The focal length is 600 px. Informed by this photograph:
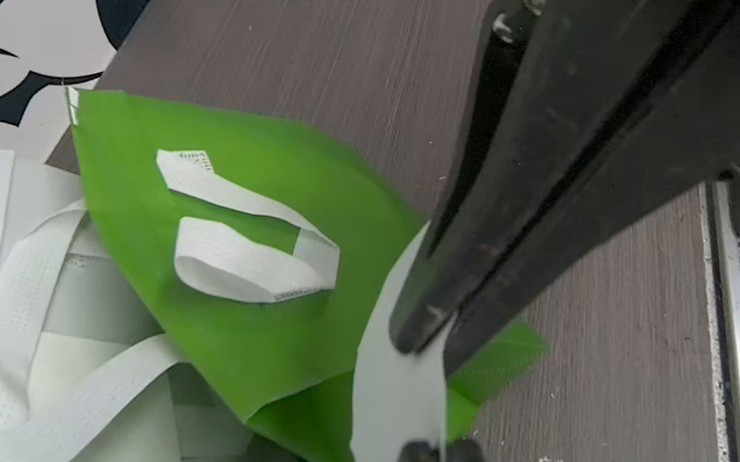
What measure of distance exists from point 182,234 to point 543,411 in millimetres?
293

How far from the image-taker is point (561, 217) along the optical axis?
3.97 inches

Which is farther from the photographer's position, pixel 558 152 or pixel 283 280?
pixel 283 280

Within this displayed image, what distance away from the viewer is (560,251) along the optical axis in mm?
104

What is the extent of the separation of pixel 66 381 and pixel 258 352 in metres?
0.121

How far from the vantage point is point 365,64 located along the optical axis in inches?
26.03

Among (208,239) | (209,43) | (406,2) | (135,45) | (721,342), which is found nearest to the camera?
(208,239)

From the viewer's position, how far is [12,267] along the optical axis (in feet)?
1.029

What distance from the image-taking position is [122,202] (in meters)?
0.318

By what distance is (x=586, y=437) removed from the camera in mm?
413

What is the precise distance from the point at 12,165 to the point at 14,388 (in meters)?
0.148

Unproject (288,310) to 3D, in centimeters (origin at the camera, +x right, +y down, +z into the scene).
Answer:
(-3.3, 3.0, 27.4)

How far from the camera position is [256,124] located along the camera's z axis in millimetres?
435

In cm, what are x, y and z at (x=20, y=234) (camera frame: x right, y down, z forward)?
(-18.8, -0.2, 35.0)

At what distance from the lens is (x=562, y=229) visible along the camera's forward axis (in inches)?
4.01

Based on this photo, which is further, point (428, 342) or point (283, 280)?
point (283, 280)

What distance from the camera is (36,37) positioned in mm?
755

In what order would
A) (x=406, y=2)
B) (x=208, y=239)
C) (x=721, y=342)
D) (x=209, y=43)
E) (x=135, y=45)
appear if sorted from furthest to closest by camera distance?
(x=135, y=45) > (x=209, y=43) > (x=406, y=2) > (x=721, y=342) > (x=208, y=239)

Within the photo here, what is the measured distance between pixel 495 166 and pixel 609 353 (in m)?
0.378

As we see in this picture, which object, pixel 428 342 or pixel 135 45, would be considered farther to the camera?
pixel 135 45

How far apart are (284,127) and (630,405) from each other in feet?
1.013

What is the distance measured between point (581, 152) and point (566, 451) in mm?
363

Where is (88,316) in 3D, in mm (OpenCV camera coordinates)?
(-147, 39, 346)
